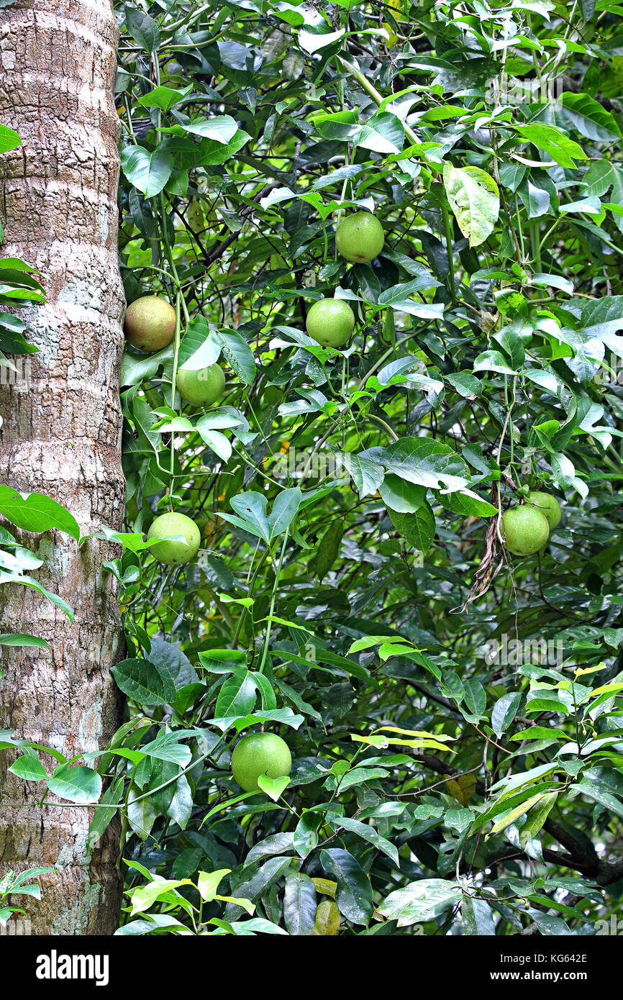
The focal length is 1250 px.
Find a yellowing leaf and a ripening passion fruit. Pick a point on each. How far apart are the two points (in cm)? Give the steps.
Yellowing leaf: pixel (516, 813), depth ≈ 135.6 cm
Ripening passion fruit: pixel (149, 323), depth ≈ 164.0 cm
Difference in the image plane ≈ 72.0 cm
Depth difference = 164.0 − 135.6 = 28.4 cm
Straight-line distance = √(difference in the image plane² + depth difference²) = √(72.0² + 28.4²) = 77.4 cm
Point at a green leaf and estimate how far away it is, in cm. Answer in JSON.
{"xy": [420, 901], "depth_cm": 137.1}
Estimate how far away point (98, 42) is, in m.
1.615
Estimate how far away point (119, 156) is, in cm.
163.9
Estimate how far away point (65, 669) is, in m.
1.481
